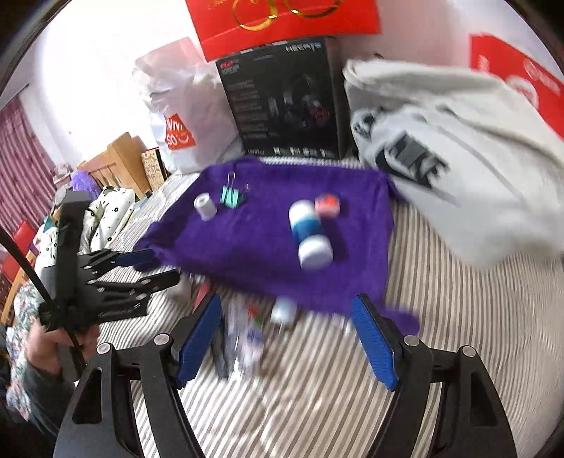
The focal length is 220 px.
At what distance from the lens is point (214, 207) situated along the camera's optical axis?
33.9 cm

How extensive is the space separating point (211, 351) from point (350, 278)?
0.562 ft

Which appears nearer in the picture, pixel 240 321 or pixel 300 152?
pixel 240 321

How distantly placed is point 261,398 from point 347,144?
0.421 meters

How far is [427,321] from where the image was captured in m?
0.176

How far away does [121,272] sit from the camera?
0.314 meters

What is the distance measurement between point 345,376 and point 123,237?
0.496m

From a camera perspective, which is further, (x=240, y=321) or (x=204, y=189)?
(x=204, y=189)

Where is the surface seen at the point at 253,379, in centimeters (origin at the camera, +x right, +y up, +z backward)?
(-3.2, -13.6, -17.7)

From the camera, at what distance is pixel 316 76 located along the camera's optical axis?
0.265 m

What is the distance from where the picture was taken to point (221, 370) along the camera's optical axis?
7.09 inches

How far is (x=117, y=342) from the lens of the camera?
22.2 centimetres

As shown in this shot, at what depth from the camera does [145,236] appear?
0.960 feet

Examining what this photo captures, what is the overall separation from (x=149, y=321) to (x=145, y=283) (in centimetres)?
9.8

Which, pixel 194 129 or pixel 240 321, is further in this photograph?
pixel 194 129

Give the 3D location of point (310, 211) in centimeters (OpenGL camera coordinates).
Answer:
(2.8, 3.3, -25.5)

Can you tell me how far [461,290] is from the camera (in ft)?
0.597
